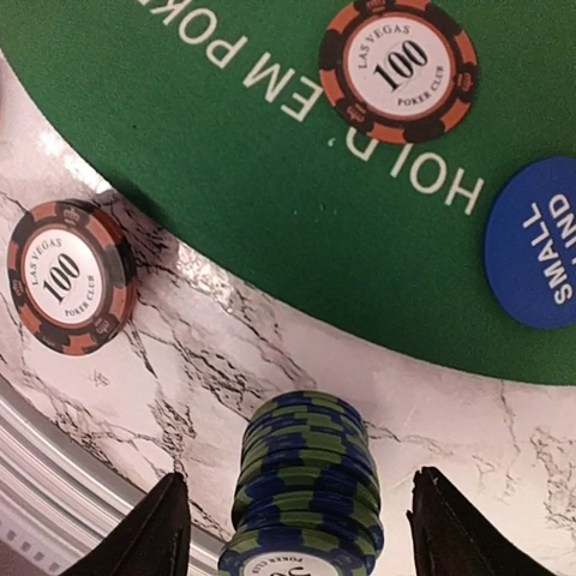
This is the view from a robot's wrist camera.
required lateral move for the blue button: Right.
Aim at the blue button image vertical direction: Up.
the blue button approach-axis distance ahead of gripper: 31 mm.
